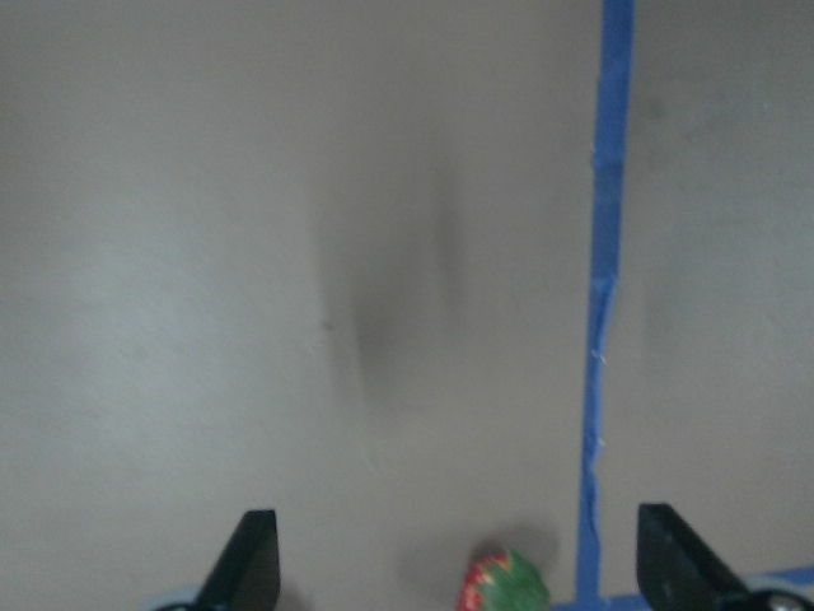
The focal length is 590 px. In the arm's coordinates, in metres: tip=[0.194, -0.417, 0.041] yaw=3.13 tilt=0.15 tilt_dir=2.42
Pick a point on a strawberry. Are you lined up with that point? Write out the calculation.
Strawberry: pixel (501, 582)
Where the gripper would land: (424, 431)
Error right in the image ≈ 0.027 m
Error up in the image ≈ -0.057 m
Image right, in the arm's axes = (cos(yaw), sin(yaw)) = (cos(3.13), sin(3.13)) = (-1.000, 0.012)
Image up, in the arm's axes = (-sin(yaw), cos(yaw)) = (-0.012, -1.000)
Move = error right × image right + error up × image up = 0.027 × (-1.000, 0.012) + (-0.057) × (-0.012, -1.000) = (-0.026, 0.057) m
New position = tip + move = (0.194, -0.417) + (-0.026, 0.057) = (0.168, -0.360) m
Distance to move = √((-0.026)² + 0.057²) = 0.063 m
Lined up (within 0.02 m)? 0.063 ≥ 0.02, so no
